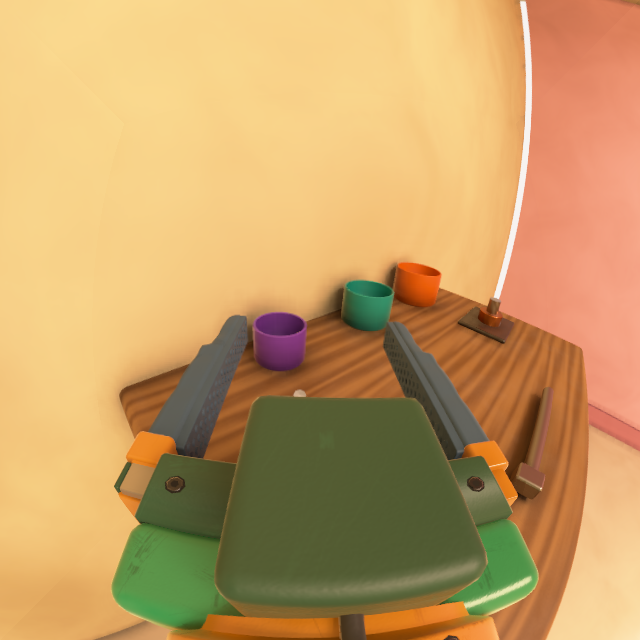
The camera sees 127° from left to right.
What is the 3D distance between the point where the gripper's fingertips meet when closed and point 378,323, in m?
0.243

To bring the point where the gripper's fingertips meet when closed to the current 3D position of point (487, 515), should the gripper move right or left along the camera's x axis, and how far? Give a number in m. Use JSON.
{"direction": "right", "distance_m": 0.038}

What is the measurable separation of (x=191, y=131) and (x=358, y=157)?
0.784ft

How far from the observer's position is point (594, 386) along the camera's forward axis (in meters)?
1.147

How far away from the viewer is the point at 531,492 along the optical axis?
0.507ft

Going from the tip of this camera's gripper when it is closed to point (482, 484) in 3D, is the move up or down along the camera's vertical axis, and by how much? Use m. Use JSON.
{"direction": "down", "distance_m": 0.031}

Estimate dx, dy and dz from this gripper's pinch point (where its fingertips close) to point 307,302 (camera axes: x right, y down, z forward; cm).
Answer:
(-1.5, -3.1, 23.4)

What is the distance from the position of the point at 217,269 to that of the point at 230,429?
15.9 centimetres

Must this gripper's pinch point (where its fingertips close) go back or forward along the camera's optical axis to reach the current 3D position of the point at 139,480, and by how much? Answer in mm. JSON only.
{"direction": "back", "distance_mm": 113}

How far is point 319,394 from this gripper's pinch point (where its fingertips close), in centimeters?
12.7

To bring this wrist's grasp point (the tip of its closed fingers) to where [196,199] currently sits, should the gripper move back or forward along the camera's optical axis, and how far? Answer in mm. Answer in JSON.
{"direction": "forward", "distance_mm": 69}

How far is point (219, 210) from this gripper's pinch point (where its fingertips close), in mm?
175

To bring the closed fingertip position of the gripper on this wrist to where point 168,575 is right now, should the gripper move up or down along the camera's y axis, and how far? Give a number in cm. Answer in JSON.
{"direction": "down", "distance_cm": 3.6}

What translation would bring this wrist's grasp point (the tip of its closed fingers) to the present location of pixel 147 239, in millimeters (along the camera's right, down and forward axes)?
(-151, -78, 50)

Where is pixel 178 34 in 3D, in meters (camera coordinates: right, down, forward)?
(-0.124, -0.251, 0.143)

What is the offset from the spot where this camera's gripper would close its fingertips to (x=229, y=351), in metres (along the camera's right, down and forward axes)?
(-0.039, 0.008, -0.042)

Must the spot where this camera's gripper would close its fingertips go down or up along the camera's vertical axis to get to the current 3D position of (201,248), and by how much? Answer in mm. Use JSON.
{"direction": "up", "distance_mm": 77}

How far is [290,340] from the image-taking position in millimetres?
288

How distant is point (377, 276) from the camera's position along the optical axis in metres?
0.508

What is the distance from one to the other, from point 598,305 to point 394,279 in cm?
148.0
